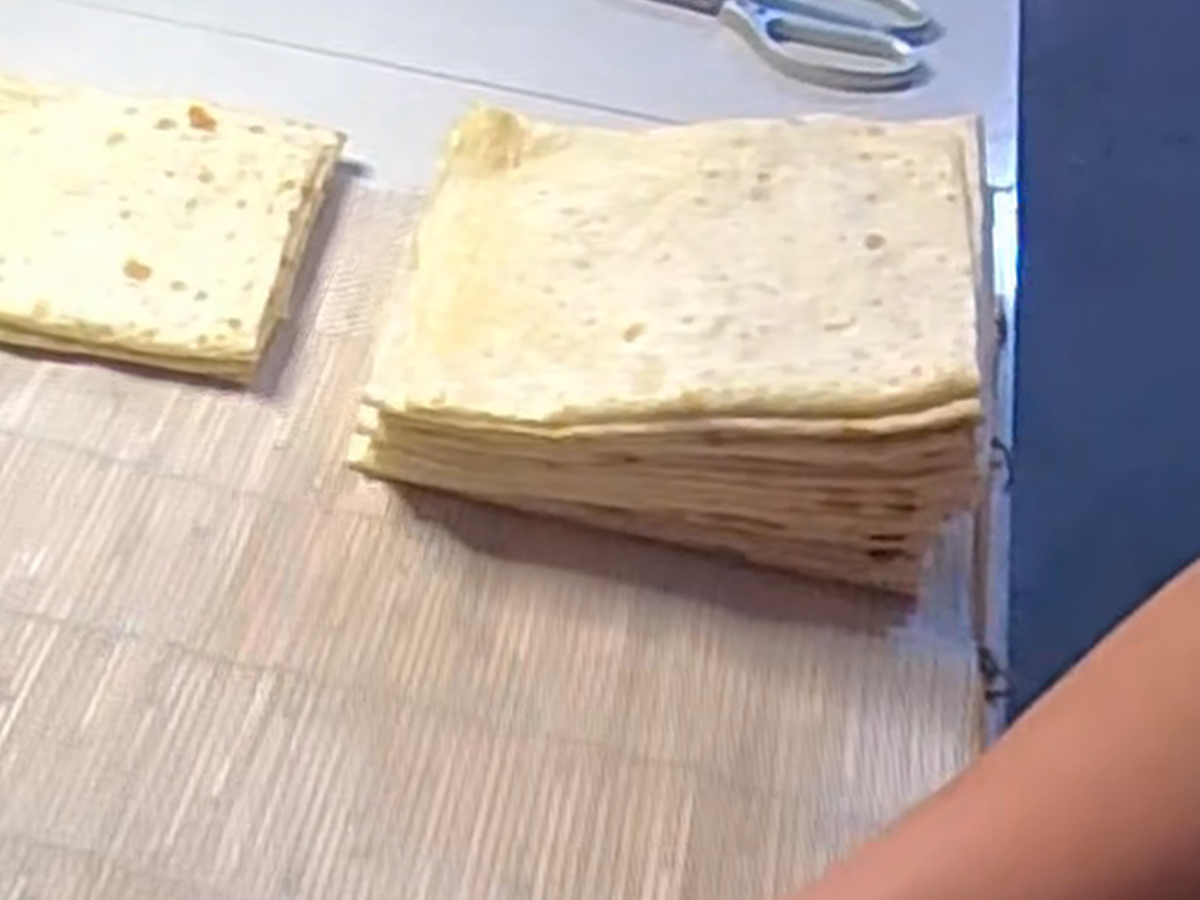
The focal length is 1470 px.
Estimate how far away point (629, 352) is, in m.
0.55
